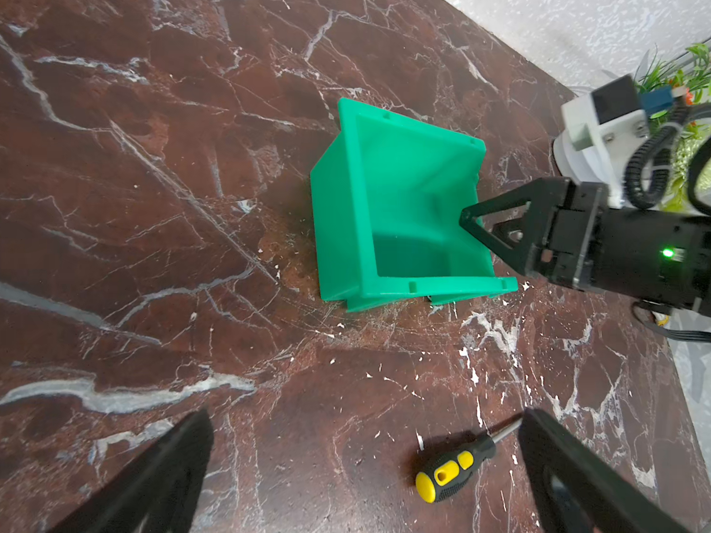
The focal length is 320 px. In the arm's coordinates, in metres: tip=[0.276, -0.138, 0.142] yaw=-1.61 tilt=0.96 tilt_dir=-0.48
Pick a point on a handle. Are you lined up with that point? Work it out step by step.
Handle: pixel (447, 472)
Going straight down, the gripper lands at: (249, 405)
Gap right in the image ≈ 0.144 m
Gap up in the image ≈ -0.047 m
Image right, in the arm's axes = (cos(yaw), sin(yaw)) = (cos(-1.61), sin(-1.61)) = (-0.039, -0.999)
Image up, in the arm's axes = (-sin(yaw), cos(yaw)) = (0.999, -0.039)
Move = gap right * image right + gap up * image up = 0.144 * (-0.039, -0.999) + (-0.047) * (0.999, -0.039) = (-0.053, -0.142) m
New position = tip + move = (0.276, -0.138) + (-0.053, -0.142) = (0.223, -0.280) m
Length of the move = sqrt((-0.053)^2 + (-0.142)^2) = 0.152 m
Lined up (within 0.02 m)? 0.152 >= 0.02, so no
